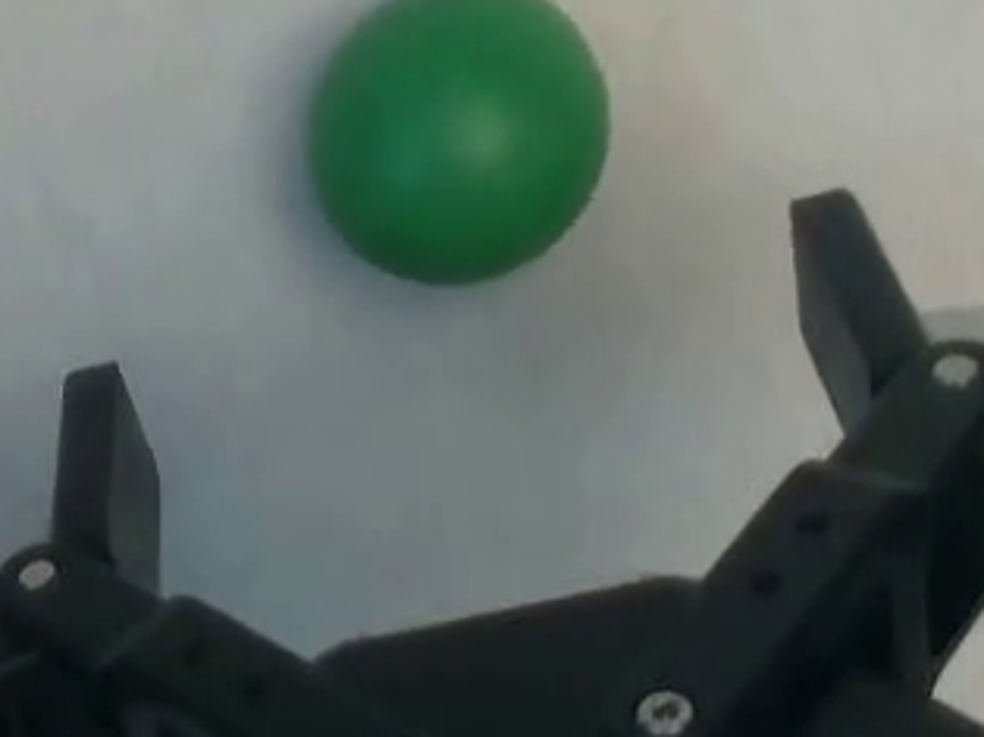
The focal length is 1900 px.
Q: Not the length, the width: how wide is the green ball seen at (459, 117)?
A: 44 mm
